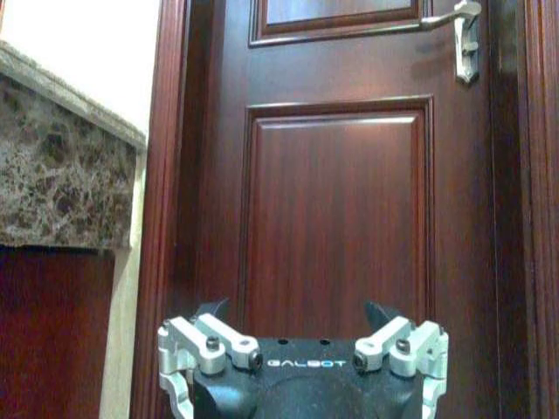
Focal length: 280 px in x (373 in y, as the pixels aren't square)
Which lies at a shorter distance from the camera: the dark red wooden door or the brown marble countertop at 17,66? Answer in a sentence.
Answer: Of the two, the dark red wooden door and the brown marble countertop at 17,66, the one nearest the camera is the brown marble countertop.
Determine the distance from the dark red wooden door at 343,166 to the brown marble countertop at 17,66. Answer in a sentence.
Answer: A string stretched from the dark red wooden door at 343,166 to the brown marble countertop at 17,66 would measure 57.4 centimetres.
